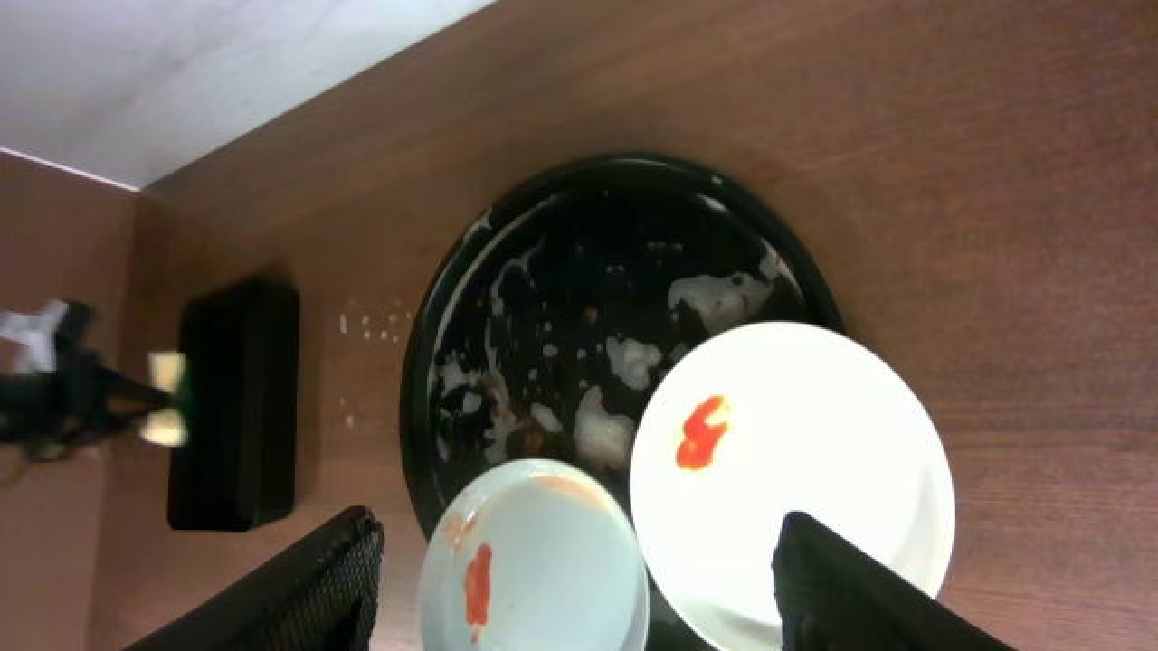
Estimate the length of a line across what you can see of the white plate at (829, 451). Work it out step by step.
Real size ≈ 18.0 cm
Edges: (638, 528), (935, 428)
Size in the image = √((935 − 638)² + (528 − 428)²) = 313 px
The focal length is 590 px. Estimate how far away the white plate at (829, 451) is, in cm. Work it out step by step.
Depth = focal length × real size / size in the image = 590 × 18.0 / 313 = 33.9 cm
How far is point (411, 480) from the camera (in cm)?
50.2
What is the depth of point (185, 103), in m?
0.723
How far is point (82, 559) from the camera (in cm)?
83.9
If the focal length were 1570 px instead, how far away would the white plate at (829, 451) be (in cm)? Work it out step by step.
Depth = focal length × real size / size in the image = 1570 × 18.0 / 313 = 90.3 cm
